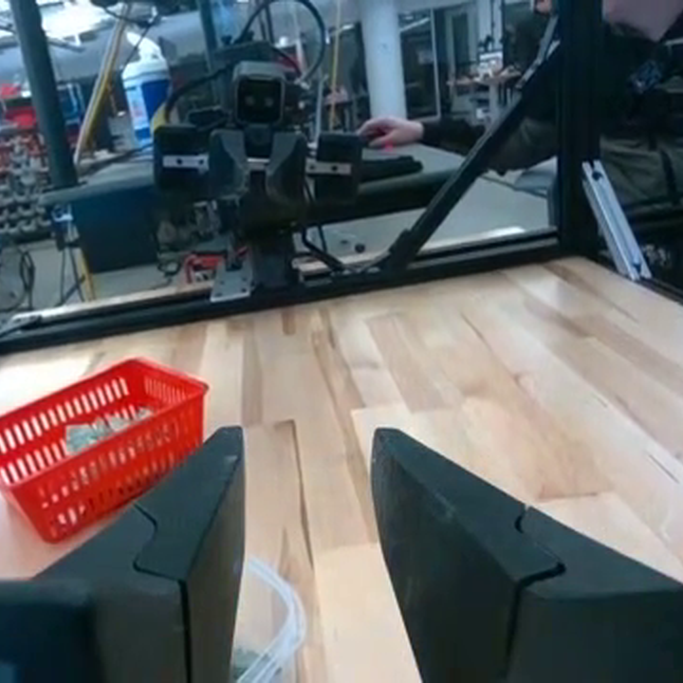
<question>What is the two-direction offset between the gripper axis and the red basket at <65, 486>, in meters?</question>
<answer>Shift 0.126 meters left and 0.152 meters down.</answer>
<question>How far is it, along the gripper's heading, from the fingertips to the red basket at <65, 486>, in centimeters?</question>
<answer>The red basket at <65, 486>: 22.6 centimeters.</answer>
